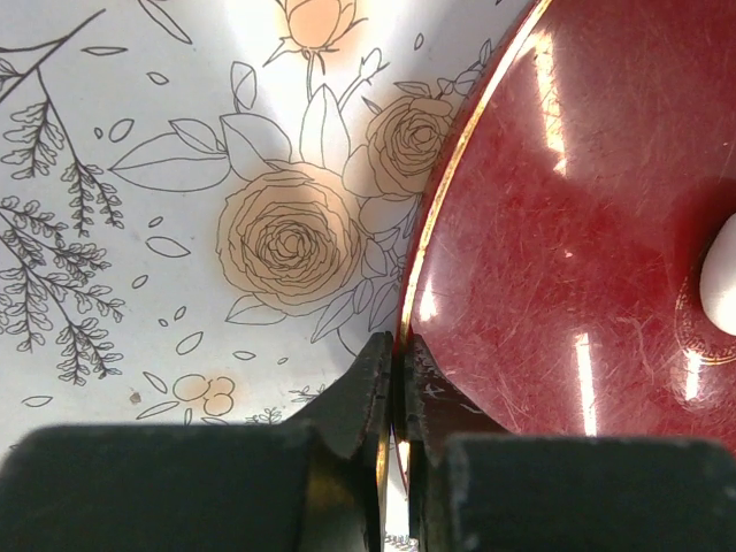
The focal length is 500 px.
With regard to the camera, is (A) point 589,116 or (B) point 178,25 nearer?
(B) point 178,25

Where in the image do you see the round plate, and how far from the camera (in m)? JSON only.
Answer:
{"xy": [604, 173], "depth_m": 0.141}

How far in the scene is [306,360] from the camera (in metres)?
0.148

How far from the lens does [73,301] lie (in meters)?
0.126

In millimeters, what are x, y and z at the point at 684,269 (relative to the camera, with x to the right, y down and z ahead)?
(110, -2, 163)

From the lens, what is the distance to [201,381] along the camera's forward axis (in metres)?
0.143

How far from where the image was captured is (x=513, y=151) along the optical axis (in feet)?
0.429

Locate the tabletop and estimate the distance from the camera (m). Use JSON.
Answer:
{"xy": [86, 138], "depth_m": 0.113}

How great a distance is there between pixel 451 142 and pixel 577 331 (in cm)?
8.4

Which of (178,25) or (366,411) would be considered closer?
(366,411)

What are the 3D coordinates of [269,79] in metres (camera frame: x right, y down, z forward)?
(-0.023, -0.046, 0.117)

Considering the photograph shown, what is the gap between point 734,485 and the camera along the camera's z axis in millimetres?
30

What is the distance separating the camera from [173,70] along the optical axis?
0.112 meters

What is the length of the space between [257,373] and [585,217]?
0.108m

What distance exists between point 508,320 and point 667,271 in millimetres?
62

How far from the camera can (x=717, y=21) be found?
133 millimetres

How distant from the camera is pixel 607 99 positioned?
0.133 m

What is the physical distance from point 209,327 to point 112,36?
0.071 metres

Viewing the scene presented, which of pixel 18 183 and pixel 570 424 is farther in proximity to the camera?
pixel 570 424
